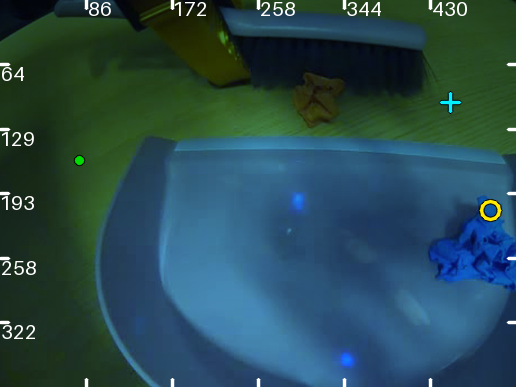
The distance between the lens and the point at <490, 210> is 14.9 cm.
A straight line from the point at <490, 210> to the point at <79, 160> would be 29.3 cm long.
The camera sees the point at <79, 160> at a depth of 27.1 cm.
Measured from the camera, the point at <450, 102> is 24.3 cm away.
